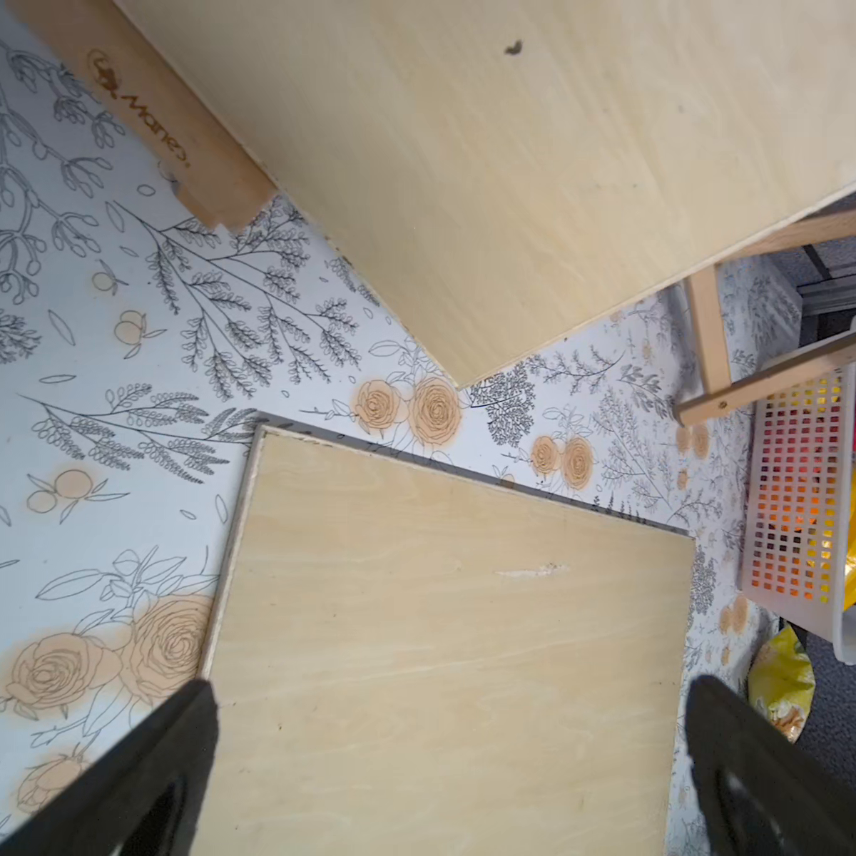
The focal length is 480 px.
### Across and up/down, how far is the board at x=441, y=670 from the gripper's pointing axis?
Left: 0.3 centimeters / down: 16.9 centimeters.

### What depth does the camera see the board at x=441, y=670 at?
29.2 centimeters.

